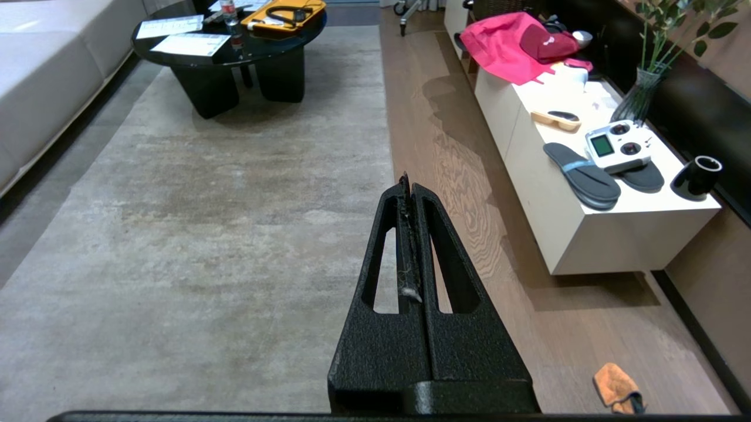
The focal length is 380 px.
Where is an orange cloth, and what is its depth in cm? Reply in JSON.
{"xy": [615, 387], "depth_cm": 105.6}
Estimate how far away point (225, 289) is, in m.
1.33
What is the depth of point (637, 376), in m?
1.11
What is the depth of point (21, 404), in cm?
109.2
